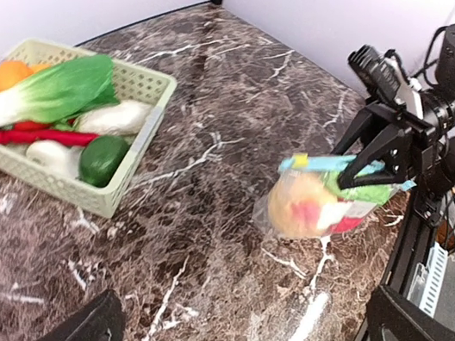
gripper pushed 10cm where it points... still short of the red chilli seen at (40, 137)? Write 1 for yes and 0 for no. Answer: 1
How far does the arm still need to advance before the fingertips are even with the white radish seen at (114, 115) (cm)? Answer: 30.2cm
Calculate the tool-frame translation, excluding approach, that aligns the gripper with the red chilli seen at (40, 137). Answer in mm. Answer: left 271mm, down 32mm
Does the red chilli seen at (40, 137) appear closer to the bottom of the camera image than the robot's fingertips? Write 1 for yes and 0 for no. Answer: 0
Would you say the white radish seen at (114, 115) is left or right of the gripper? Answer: left
